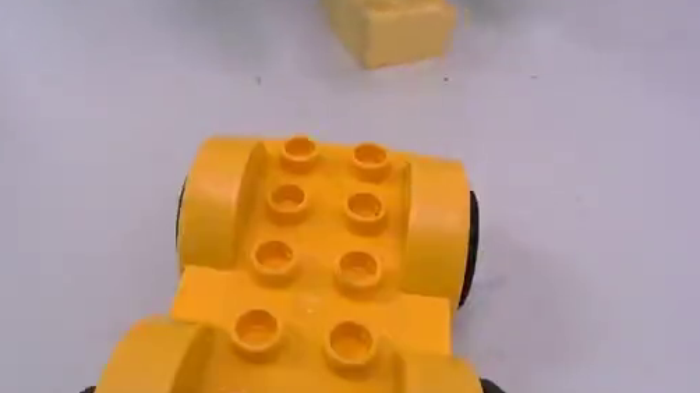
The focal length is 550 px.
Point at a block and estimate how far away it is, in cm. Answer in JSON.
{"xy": [391, 21], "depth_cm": 18.3}
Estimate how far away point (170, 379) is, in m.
0.078
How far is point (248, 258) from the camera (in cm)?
10.7
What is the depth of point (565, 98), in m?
0.186
